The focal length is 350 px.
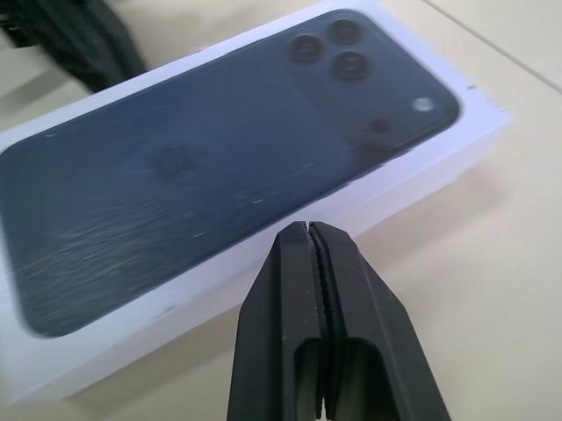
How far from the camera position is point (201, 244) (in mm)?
101

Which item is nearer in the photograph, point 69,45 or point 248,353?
point 248,353

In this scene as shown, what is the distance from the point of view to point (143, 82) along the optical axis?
12.9 centimetres

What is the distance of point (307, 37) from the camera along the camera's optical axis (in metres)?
0.15

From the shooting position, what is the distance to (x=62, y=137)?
0.12 m

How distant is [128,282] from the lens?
95 millimetres

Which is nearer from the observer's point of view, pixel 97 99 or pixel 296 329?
pixel 296 329

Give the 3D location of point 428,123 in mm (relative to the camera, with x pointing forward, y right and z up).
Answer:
(128, 56, 32)

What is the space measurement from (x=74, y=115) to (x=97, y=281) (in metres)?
0.06

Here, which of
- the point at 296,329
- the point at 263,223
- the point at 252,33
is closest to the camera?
the point at 296,329

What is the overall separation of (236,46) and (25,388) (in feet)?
0.45

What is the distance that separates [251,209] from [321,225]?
0.03 metres

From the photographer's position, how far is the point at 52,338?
3.46 inches

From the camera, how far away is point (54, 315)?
0.09 metres

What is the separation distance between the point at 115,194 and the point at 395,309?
8.6 centimetres

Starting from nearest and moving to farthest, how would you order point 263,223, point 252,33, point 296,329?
point 296,329
point 263,223
point 252,33

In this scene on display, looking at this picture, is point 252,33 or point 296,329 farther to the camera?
point 252,33

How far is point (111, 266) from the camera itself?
0.10m

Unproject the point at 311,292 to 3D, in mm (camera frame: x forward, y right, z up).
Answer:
(65, 7, -16)

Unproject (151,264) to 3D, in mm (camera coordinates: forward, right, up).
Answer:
(97, -35, -15)

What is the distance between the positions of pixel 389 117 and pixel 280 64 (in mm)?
50

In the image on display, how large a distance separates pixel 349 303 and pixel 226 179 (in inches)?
2.44

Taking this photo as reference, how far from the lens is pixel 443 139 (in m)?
0.12
